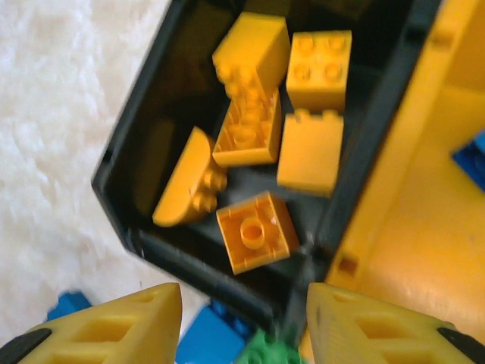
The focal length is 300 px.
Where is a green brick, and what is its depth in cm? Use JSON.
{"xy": [263, 349], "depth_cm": 16.8}
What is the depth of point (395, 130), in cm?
10.8
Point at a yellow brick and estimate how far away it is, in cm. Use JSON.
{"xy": [320, 54], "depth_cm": 16.0}
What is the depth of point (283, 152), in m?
0.17
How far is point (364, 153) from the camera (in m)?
0.11
